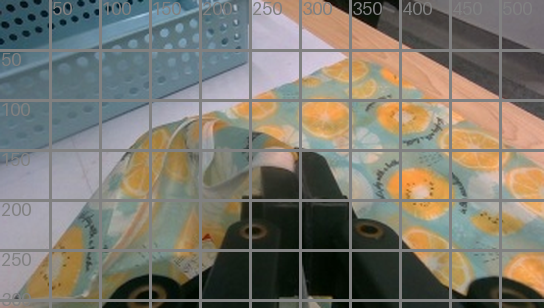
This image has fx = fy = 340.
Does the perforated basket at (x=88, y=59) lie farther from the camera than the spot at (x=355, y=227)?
yes
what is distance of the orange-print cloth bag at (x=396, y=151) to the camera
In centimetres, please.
28.6 centimetres
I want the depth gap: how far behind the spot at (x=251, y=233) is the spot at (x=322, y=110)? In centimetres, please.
24.9 centimetres
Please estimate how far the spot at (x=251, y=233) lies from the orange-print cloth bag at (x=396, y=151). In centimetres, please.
24.0 centimetres
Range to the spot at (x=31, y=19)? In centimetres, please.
39.8 centimetres
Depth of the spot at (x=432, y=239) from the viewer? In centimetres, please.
23.5 centimetres
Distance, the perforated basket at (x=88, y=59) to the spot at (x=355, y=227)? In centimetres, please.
28.0 centimetres
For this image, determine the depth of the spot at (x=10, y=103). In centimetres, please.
26.1 centimetres
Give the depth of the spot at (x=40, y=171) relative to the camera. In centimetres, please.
28.8 centimetres
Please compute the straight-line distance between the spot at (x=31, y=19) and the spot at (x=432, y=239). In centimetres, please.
49.1 centimetres
